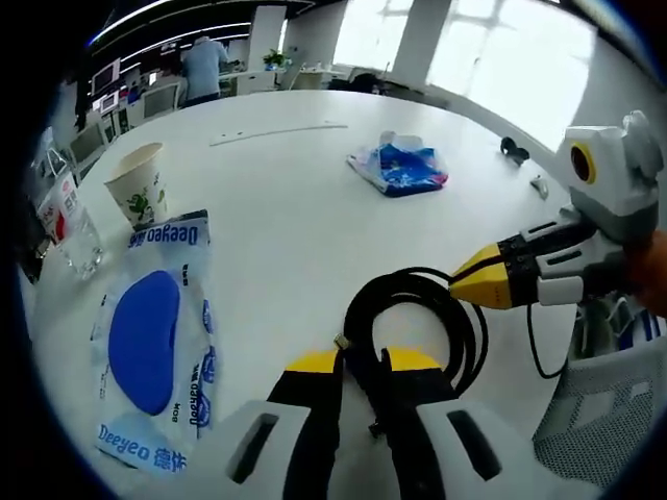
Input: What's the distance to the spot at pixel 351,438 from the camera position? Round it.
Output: About 4 in from the camera.
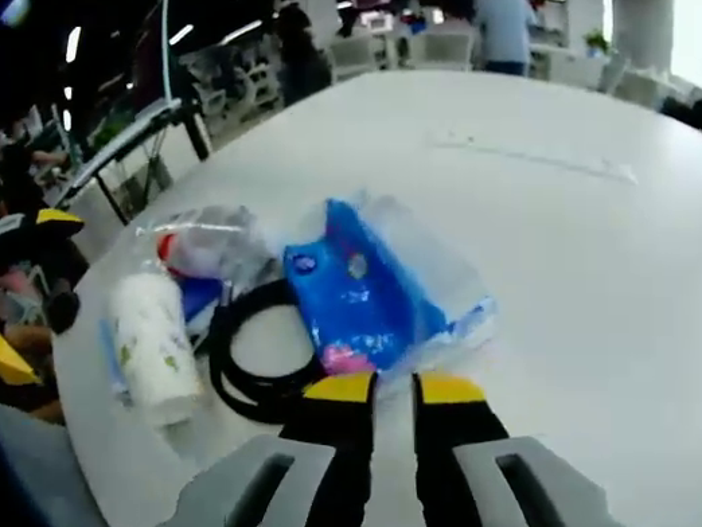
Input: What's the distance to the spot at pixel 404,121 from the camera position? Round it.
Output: About 17 in from the camera.
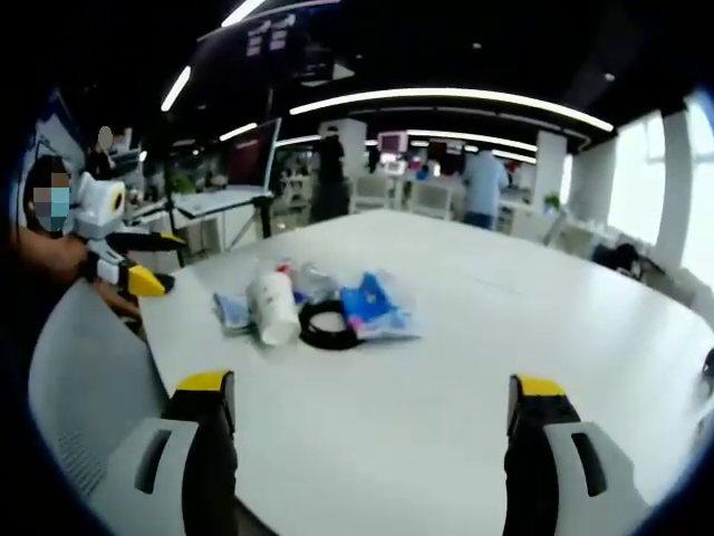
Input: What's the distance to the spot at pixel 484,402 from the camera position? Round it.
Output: About 9 in from the camera.
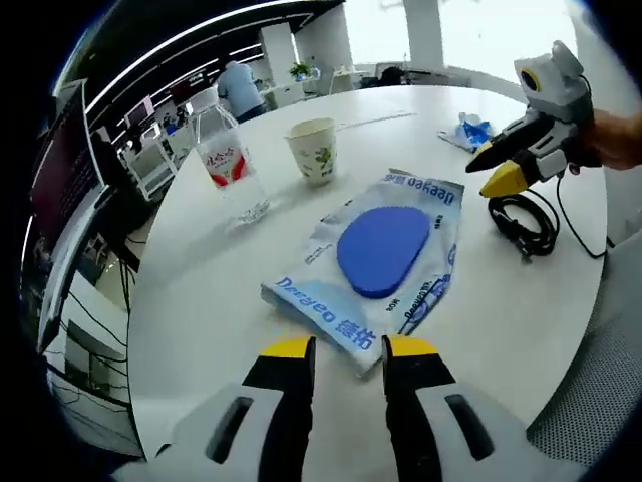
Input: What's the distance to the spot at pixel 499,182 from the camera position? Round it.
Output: About 6 in from the camera.
